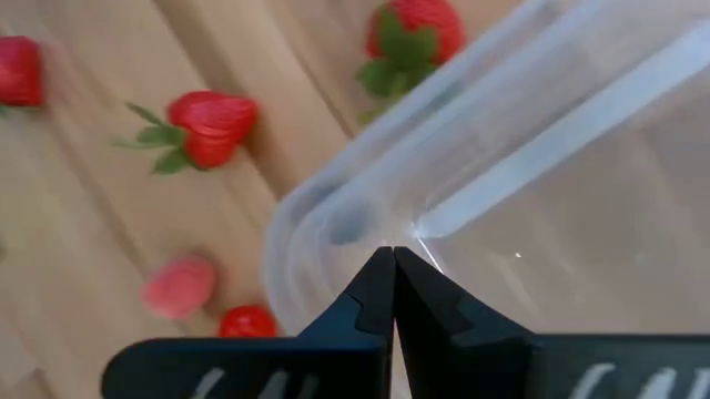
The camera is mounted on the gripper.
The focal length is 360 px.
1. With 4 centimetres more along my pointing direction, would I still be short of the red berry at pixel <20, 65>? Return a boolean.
True
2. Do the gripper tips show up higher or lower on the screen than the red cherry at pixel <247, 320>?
Higher
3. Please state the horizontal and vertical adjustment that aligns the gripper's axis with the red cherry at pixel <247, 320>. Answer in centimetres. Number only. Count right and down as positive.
(-6.3, 5.6)
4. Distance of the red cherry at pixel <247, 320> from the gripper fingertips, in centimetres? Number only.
9.4
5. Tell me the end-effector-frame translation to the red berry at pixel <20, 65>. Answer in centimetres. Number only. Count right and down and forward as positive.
(-17.1, -5.6, 8.5)
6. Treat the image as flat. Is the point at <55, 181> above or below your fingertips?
Above
